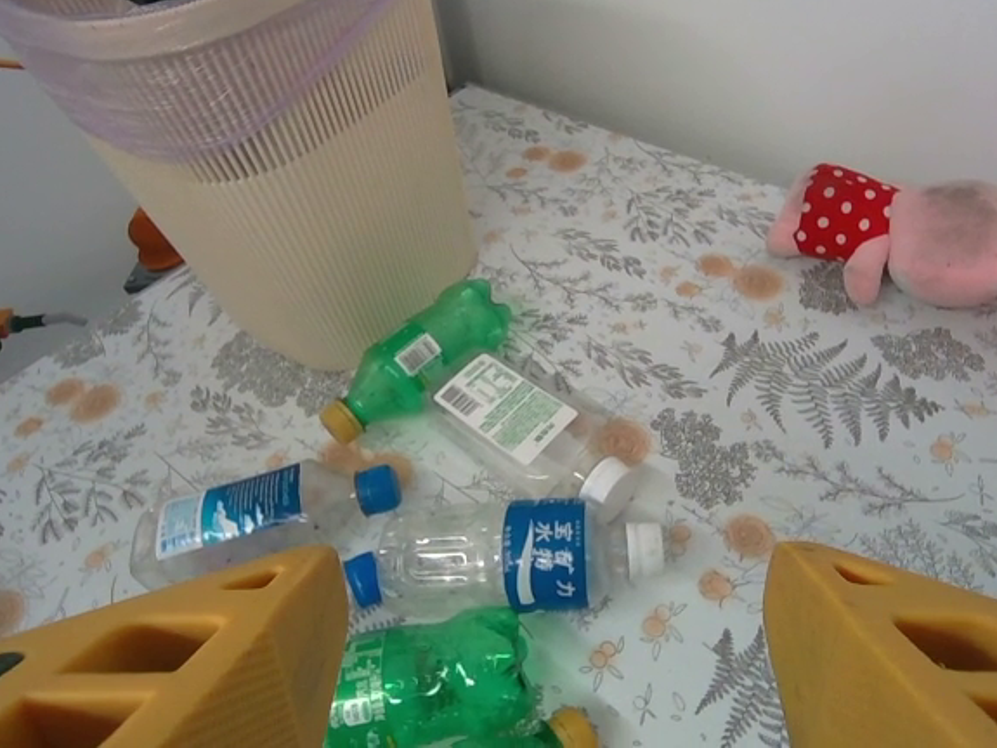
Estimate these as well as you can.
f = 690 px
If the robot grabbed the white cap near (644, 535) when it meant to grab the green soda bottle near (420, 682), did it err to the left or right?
right
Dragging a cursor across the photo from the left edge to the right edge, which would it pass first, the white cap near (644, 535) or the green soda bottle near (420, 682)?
the green soda bottle
